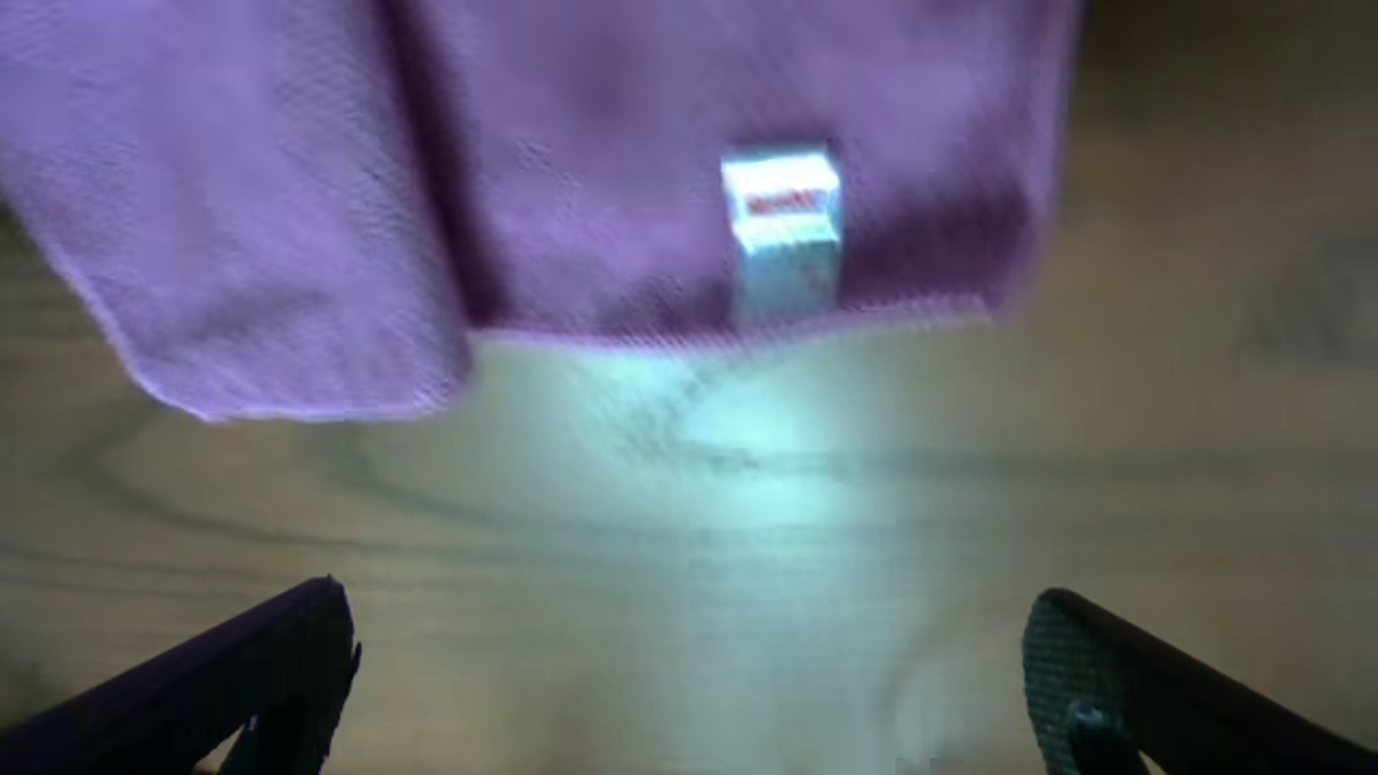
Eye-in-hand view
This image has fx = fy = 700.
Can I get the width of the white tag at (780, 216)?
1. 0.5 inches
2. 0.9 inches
2.
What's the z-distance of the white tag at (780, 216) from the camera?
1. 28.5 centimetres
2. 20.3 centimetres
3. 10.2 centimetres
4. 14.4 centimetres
4.
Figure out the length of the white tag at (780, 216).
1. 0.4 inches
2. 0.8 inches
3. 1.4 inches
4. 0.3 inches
3.
